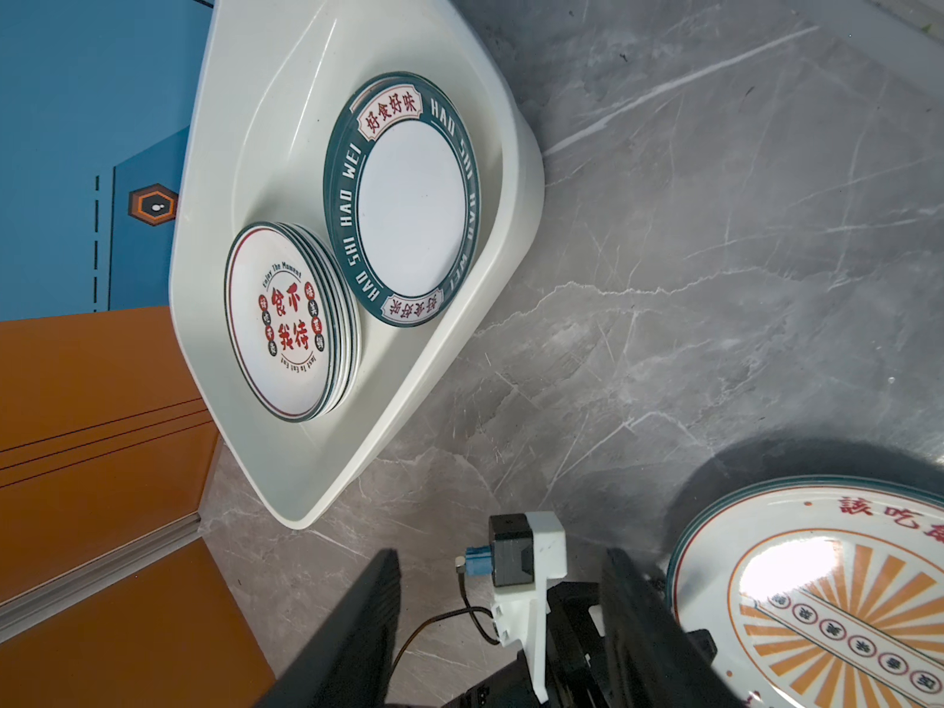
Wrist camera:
Q: As viewed from the wrist camera, by how much is the plate at 400,170 above or below the gripper's line?
A: I'd say 0.057 meters up.
Q: Does the plate at 400,170 lie left or right of the jaws?
A: I'd say left.
Q: Along the approach direction, how far must the gripper still advance to reach the plate at 400,170?
A: Close to 0.302 meters.
